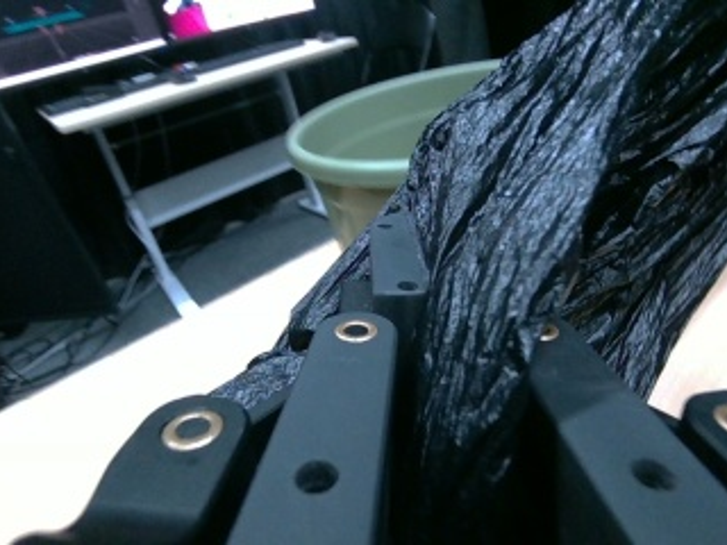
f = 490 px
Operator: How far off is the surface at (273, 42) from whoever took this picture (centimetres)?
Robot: about 202.1 cm
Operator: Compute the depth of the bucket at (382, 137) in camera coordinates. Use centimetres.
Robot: about 40.0 cm
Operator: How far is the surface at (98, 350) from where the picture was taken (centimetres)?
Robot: about 174.0 cm
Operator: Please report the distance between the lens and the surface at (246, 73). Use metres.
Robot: about 1.645 m
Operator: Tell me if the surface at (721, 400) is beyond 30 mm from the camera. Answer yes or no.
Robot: yes
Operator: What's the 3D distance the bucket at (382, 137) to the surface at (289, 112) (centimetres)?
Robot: about 186.3 cm
